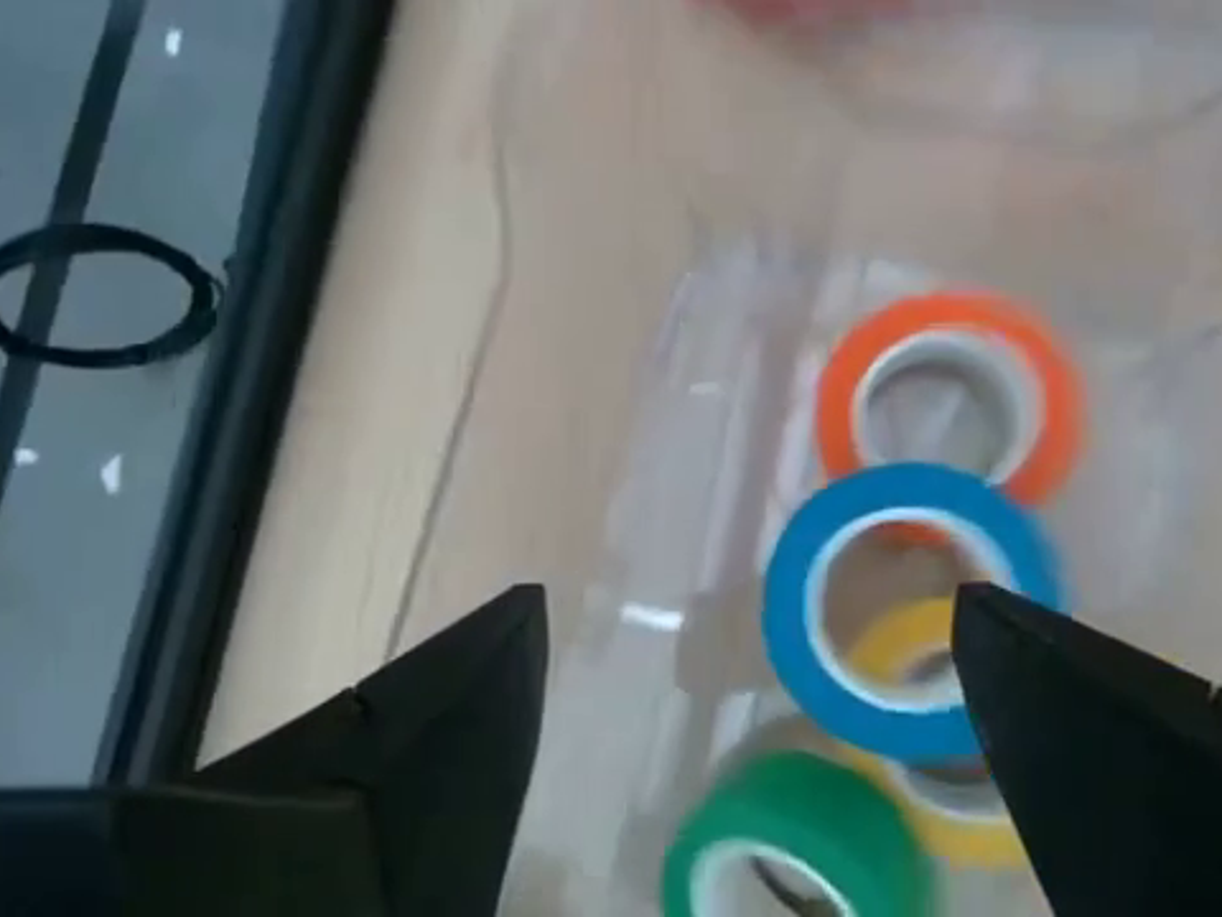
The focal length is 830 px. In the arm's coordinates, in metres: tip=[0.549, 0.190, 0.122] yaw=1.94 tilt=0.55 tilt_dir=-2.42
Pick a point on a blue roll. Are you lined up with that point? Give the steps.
Blue roll: pixel (793, 612)
Going straight down, the gripper lands at: (787, 608)
Offset right in the picture ≈ 0.002 m
Offset up in the picture ≈ -0.001 m
Picture right, in the arm's axes = (cos(yaw), sin(yaw)) = (cos(1.94), sin(1.94)) = (-0.361, 0.933)
Picture up, in the arm's axes = (-sin(yaw), cos(yaw)) = (-0.933, -0.361)
Move = offset right × picture right + offset up × picture up = 0.002 × (-0.361, 0.933) + (-0.001) × (-0.933, -0.361) = (0.000, 0.002) m
Target = tip + move = (0.549, 0.190) + (0.000, 0.002) = (0.549, 0.192) m
Distance to move = √(0.000² + 0.002²) = 0.002 m
Lined up (within 0.02 m)? 0.002 < 0.02, so yes
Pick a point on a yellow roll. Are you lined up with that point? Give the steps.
Yellow roll: pixel (882, 666)
Going straight down, the gripper lands at: (787, 608)
Offset right in the picture ≈ 0.020 m
Offset up in the picture ≈ -0.012 m
Picture right, in the arm's axes = (cos(yaw), sin(yaw)) = (cos(1.94), sin(1.94)) = (-0.361, 0.933)
Picture up, in the arm's axes = (-sin(yaw), cos(yaw)) = (-0.933, -0.361)
Move = offset right × picture right + offset up × picture up = 0.020 × (-0.361, 0.933) + (-0.012) × (-0.933, -0.361) = (0.004, 0.023) m
Target = tip + move = (0.549, 0.190) + (0.004, 0.023) = (0.553, 0.213) m
Distance to move = √(0.004² + 0.023²) = 0.023 m
Lined up (within 0.02 m)? 0.023 ≥ 0.02, so no
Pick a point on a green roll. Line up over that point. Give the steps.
Green roll: pixel (793, 803)
Going straight down, the gripper lands at: (787, 608)
Offset right in the picture ≈ 0.000 m
Offset up in the picture ≈ -0.043 m
Picture right, in the arm's axes = (cos(yaw), sin(yaw)) = (cos(1.94), sin(1.94)) = (-0.361, 0.933)
Picture up, in the arm's axes = (-sin(yaw), cos(yaw)) = (-0.933, -0.361)
Move = offset right × picture right + offset up × picture up = 0.000 × (-0.361, 0.933) + (-0.043) × (-0.933, -0.361) = (0.040, 0.016) m
Target = tip + move = (0.549, 0.190) + (0.040, 0.016) = (0.589, 0.206) m
Distance to move = √(0.040² + 0.016²) = 0.043 m
Lined up before the move (within 0.02 m)? 0.043 ≥ 0.02, so no
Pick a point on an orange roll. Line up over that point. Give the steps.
Orange roll: pixel (945, 317)
Going straight down, the gripper lands at: (787, 608)
Offset right in the picture ≈ 0.039 m
Offset up in the picture ≈ 0.072 m
Picture right, in the arm's axes = (cos(yaw), sin(yaw)) = (cos(1.94), sin(1.94)) = (-0.361, 0.933)
Picture up, in the arm's axes = (-sin(yaw), cos(yaw)) = (-0.933, -0.361)
Move = offset right × picture right + offset up × picture up = 0.039 × (-0.361, 0.933) + 0.072 × (-0.933, -0.361) = (-0.081, 0.010) m
Target = tip + move = (0.549, 0.190) + (-0.081, 0.010) = (0.468, 0.200) m
Distance to move = √((-0.081)² + 0.010²) = 0.082 m
Lined up before the move (within 0.02 m)? 0.082 ≥ 0.02, so no
